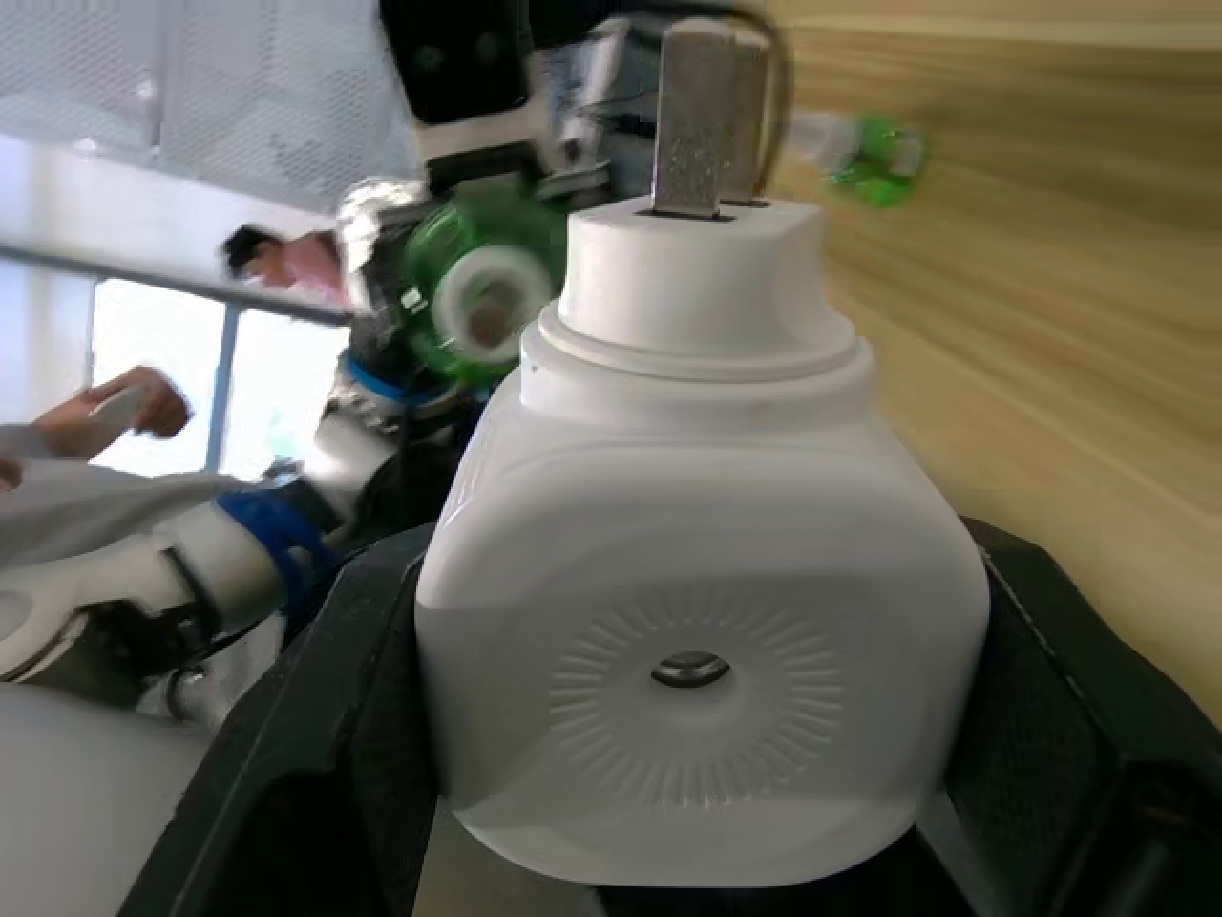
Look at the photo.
### Tell me if the green bottle at (x=871, y=157) would slide into a 2.4cm opening without touching the sides.
1. Yes
2. No
2. No

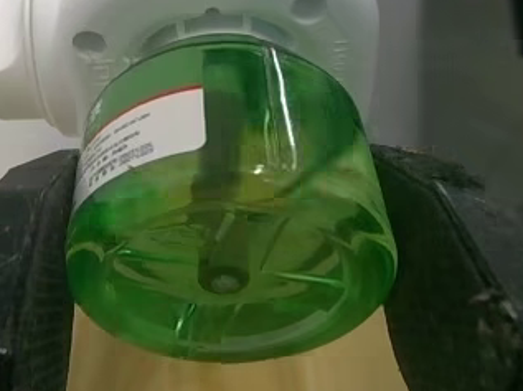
### Tell me if the squat green translucent bottle at (x=228, y=241) would slide into a 1.9cm opening without touching the sides.
1. Yes
2. No
2. No

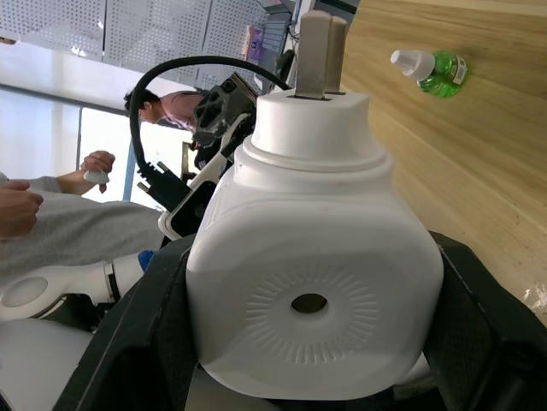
### Tell me if the small white cap at (x=416, y=63) would slide into a 4cm opening without touching the sides.
1. Yes
2. No
1. Yes

